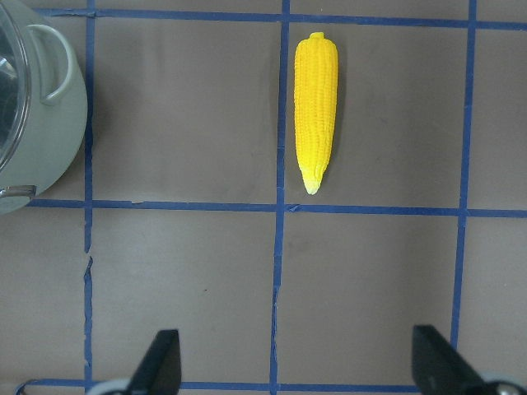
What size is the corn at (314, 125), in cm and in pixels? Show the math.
True span ≈ 19.0 cm
Opposite edges: (312, 193), (317, 32)
Span in the image = √((317 − 312)² + (193 − 32)²) = 161 px
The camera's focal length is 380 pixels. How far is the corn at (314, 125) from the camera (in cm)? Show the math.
Distance = focal length × true span / span in the image = 380 × 19.0 / 161 = 44.8 cm
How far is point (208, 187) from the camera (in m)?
0.49
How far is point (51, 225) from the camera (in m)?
0.49
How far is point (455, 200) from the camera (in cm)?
49.3
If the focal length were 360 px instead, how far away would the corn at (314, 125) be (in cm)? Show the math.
Distance = focal length × true span / span in the image = 360 × 19.0 / 161 = 42.5 cm
